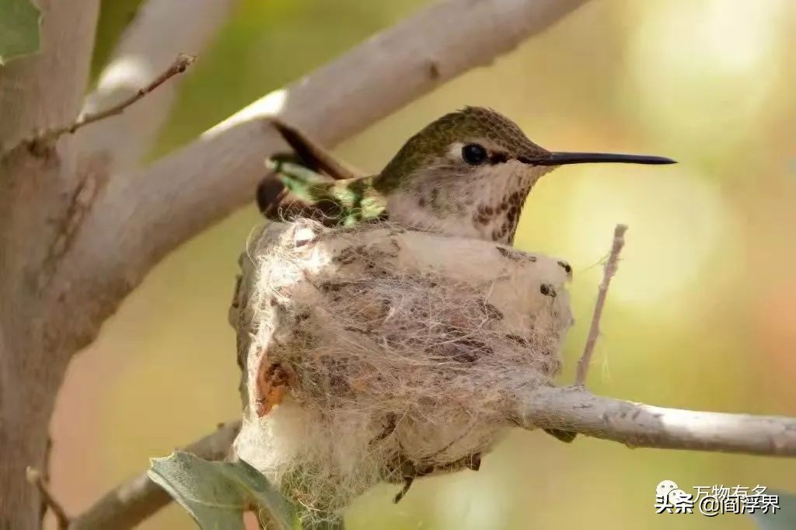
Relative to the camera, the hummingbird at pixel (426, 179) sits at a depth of 6.2 inches.
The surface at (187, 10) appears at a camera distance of 6.4 inches.
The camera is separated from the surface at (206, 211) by 5.9 inches.
